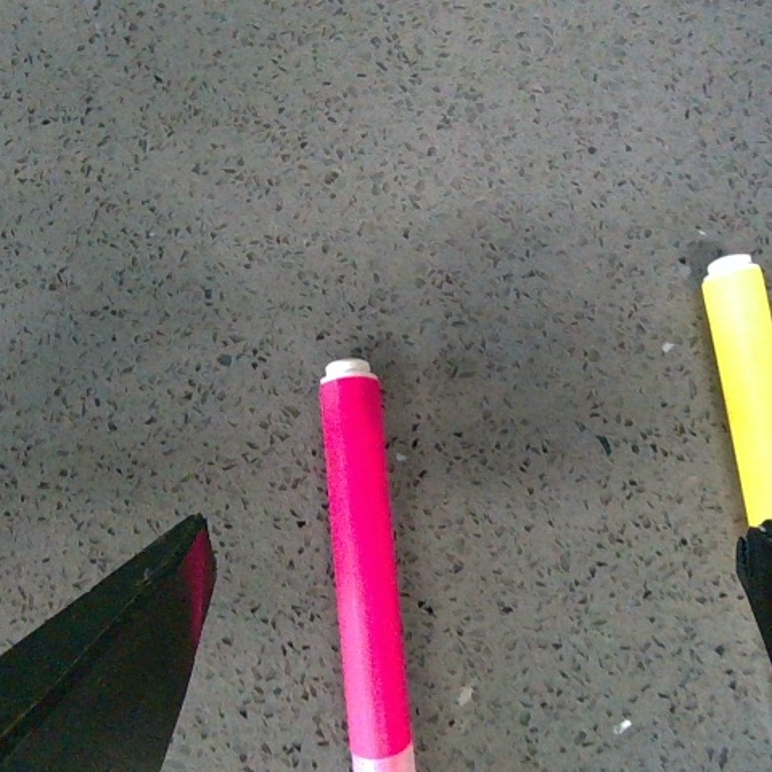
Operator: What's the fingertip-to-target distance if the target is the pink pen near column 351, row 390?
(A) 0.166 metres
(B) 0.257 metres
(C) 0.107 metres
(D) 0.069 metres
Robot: (D) 0.069 metres
